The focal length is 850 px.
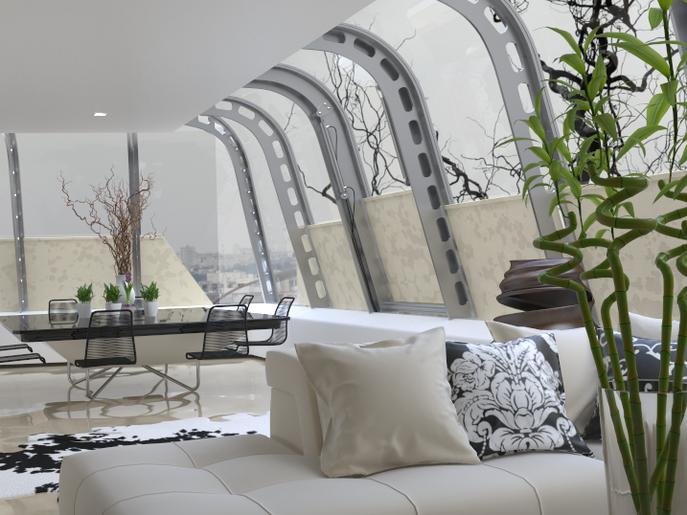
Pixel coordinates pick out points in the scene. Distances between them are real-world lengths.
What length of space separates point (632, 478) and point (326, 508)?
1.11 m

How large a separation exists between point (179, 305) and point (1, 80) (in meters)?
5.28

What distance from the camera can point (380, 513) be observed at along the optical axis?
2618mm

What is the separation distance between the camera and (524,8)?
587 cm

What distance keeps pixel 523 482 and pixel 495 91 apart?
13.8ft

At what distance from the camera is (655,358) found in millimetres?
3431

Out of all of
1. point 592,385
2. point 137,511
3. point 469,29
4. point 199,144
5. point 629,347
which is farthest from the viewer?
point 199,144

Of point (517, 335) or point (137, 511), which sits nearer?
point (137, 511)

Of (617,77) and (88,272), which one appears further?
(88,272)

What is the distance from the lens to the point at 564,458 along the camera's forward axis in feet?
10.3

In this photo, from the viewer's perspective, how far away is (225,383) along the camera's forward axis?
9086mm

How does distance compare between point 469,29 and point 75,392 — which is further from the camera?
point 75,392

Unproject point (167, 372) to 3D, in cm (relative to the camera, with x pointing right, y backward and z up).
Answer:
(-203, -972, -133)

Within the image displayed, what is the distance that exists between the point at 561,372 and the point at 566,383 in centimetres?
7

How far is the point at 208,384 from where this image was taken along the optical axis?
356 inches

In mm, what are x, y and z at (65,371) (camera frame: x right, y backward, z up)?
(-3475, -10479, -1432)

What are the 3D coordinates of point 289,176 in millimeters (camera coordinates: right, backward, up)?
(-665, -10470, 1000)

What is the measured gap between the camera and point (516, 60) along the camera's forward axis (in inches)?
245

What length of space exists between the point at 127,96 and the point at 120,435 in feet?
11.1

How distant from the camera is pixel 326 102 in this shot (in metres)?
8.69

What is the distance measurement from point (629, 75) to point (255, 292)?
25.0 ft

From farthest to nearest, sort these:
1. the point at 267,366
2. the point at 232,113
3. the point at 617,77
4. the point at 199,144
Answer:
the point at 199,144 > the point at 232,113 > the point at 617,77 > the point at 267,366

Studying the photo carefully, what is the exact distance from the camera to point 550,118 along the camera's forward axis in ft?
20.0
